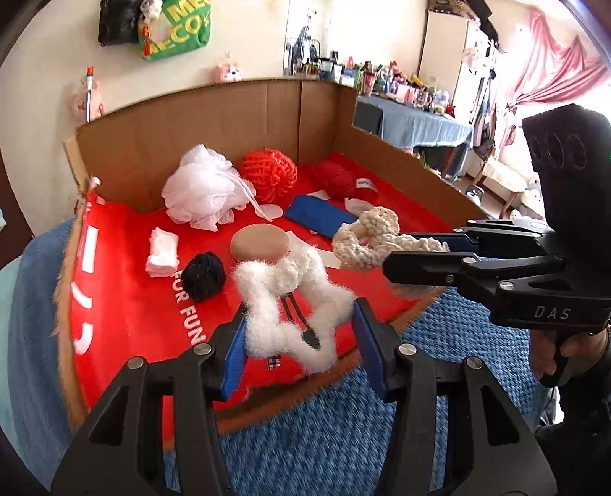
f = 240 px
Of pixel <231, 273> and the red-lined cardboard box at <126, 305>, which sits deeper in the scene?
pixel <231, 273>
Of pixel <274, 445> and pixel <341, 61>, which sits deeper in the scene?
pixel <341, 61>
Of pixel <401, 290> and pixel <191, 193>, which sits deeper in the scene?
pixel <191, 193>
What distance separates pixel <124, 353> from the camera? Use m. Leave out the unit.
0.117
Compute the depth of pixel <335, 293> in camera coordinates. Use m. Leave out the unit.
0.121
